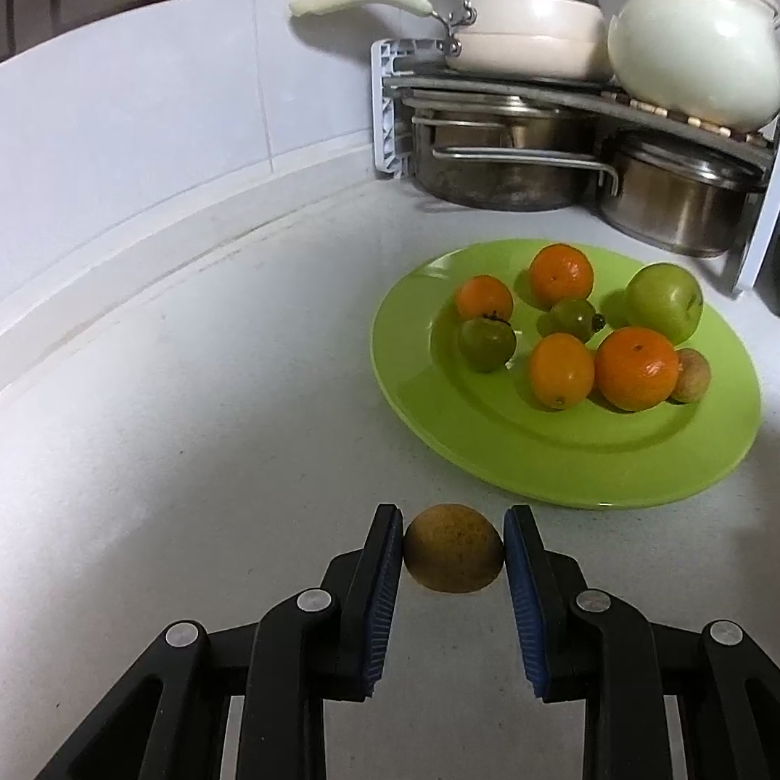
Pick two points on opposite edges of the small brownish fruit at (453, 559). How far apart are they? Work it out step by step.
Actual size ~ 2.4 cm
Opposite edges: (453, 503), (453, 593)
Size in the image = 593 - 503 = 90 px
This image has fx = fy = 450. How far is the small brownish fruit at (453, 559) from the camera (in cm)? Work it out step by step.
Depth = focal length * actual size / size in the image = 450 * 2.4 / 90 = 12.0 cm
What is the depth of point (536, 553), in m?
0.097
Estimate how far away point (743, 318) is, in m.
0.293
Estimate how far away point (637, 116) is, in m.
0.264
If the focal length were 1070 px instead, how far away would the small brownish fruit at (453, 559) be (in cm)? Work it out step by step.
Depth = focal length * actual size / size in the image = 1070 * 2.4 / 90 = 28.5 cm
